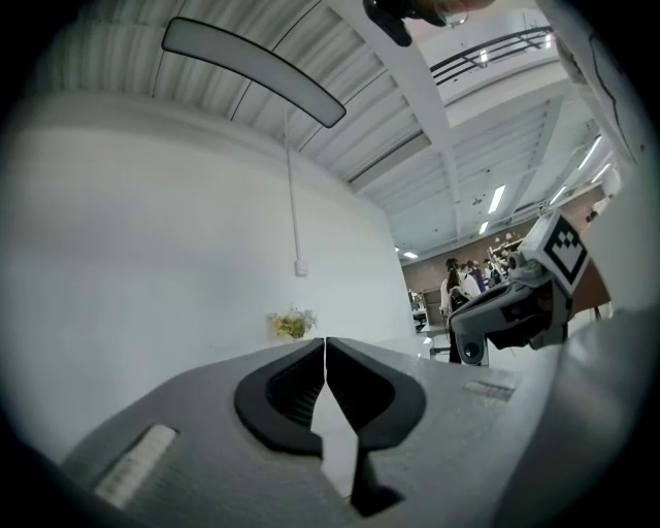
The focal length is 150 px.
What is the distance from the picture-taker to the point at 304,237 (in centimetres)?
109.4

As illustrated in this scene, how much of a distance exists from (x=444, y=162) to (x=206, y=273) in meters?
2.764

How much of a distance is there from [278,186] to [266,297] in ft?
2.672

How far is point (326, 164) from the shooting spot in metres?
1.670

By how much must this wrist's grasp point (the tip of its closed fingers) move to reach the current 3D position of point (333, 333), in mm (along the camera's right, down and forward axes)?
(28, 426, 884)

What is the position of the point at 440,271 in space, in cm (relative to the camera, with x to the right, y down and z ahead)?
(481.4, 39.0, 581.4)

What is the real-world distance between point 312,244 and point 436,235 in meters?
5.598

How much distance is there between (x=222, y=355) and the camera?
524 mm

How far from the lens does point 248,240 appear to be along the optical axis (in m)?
0.780

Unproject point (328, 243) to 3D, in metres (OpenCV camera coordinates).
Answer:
(0.002, -0.154, 1.263)

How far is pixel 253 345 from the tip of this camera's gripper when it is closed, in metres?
0.712

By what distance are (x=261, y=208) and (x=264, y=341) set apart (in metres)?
0.762

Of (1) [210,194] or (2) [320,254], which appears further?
(2) [320,254]

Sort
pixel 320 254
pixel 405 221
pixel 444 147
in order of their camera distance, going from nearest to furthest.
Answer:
pixel 320 254 < pixel 444 147 < pixel 405 221

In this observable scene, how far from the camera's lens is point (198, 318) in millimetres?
510

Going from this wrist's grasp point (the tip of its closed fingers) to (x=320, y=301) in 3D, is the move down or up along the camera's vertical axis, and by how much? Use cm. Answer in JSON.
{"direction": "down", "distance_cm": 20.4}

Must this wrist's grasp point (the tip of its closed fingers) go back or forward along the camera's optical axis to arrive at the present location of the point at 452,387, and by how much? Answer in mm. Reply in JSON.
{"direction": "back", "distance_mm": 65}

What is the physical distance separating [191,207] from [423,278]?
24.851 feet

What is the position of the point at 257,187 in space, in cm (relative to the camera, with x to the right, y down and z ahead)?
(-46.9, -50.1, 92.1)

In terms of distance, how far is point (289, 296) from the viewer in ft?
2.811

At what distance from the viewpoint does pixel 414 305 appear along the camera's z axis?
428.5 cm

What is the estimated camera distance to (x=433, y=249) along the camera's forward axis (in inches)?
237.50

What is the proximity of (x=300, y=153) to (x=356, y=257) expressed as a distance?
1239 millimetres

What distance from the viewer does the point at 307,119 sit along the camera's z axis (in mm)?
1097

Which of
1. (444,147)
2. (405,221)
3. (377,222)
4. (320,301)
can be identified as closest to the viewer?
(320,301)

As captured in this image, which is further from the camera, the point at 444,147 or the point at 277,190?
the point at 444,147

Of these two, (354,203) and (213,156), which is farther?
(354,203)
